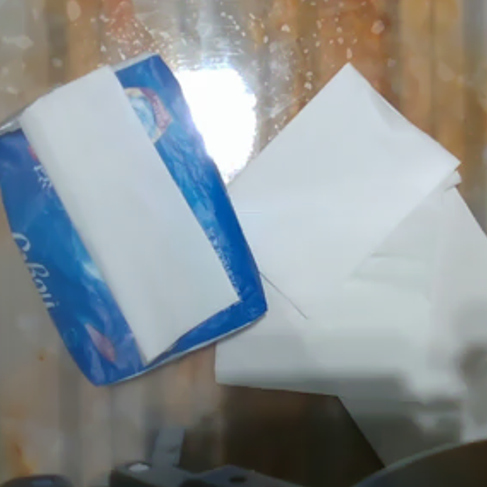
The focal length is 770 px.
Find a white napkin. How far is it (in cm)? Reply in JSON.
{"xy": [140, 229], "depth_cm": 37.3}
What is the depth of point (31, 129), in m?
0.37
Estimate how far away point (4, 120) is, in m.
0.38
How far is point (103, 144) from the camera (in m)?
0.37
